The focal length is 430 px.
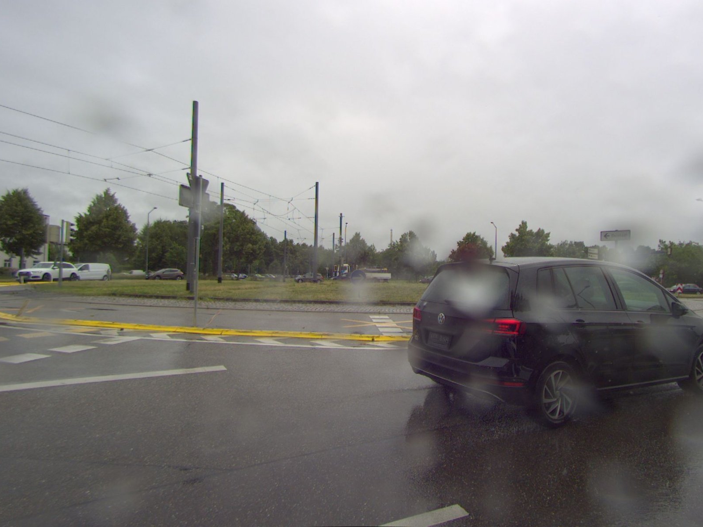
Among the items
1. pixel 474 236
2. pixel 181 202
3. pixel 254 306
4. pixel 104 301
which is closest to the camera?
pixel 254 306

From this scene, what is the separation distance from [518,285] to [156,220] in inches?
3135

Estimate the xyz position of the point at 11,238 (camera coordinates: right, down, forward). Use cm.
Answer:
(-4646, -324, 6057)

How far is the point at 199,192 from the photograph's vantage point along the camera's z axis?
974 cm

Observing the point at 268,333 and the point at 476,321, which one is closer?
the point at 476,321

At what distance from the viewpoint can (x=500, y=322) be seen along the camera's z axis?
3.71m

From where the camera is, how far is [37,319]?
946 cm

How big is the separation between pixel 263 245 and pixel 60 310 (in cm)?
6294

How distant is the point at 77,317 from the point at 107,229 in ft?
189

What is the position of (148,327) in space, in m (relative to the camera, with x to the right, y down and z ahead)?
(-4.13, 1.25, 8.92)

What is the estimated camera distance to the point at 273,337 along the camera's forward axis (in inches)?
319

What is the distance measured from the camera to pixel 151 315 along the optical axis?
411 inches

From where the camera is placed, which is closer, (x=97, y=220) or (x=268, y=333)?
(x=268, y=333)

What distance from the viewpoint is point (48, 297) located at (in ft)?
48.4

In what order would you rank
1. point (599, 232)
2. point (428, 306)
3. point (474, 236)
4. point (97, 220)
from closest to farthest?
1. point (428, 306)
2. point (599, 232)
3. point (97, 220)
4. point (474, 236)

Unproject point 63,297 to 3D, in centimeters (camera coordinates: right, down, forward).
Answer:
(-965, 111, 1483)

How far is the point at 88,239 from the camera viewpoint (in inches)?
2282

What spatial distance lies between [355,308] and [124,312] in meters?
6.15

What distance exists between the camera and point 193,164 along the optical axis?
20500 millimetres

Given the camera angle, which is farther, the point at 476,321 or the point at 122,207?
the point at 122,207

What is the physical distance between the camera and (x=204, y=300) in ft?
43.6

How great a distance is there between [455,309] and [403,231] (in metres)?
74.5

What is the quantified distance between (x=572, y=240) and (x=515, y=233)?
4881 centimetres
